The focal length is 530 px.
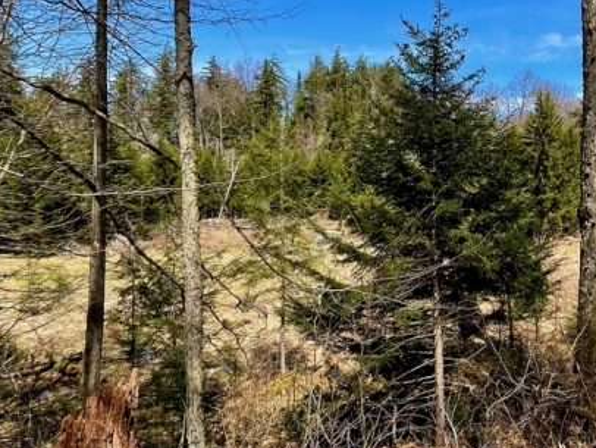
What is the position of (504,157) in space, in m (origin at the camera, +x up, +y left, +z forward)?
(1.09, -3.40, 8.16)

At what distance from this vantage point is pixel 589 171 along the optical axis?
4.85 metres

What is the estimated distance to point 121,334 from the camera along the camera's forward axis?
38.8ft

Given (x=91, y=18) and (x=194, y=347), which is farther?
(x=194, y=347)

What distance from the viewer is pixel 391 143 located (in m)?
8.26

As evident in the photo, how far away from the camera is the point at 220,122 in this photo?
7.52m

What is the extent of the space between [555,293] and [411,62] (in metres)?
4.95

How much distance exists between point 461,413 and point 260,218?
21.2ft

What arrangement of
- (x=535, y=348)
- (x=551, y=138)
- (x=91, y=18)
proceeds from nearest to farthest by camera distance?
(x=91, y=18) < (x=535, y=348) < (x=551, y=138)

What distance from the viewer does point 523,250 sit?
25.4 ft

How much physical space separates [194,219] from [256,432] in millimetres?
2873

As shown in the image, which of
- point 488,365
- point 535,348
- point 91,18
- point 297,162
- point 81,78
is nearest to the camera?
point 91,18

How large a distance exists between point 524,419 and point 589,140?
2.95 metres

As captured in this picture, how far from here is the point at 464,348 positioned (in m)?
9.21

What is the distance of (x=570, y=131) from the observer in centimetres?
2306

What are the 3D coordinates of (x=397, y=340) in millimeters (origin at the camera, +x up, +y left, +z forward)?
(-1794, -1602, 8183)

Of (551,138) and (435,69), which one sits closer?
(435,69)

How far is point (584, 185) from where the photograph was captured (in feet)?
16.1

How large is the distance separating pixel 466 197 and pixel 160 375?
17.2 ft

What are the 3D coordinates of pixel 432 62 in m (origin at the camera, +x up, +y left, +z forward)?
(2.60, -2.18, 8.19)

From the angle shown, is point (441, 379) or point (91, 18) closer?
point (91, 18)

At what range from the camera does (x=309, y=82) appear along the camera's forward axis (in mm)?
47160

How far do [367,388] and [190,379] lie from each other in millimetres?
4729
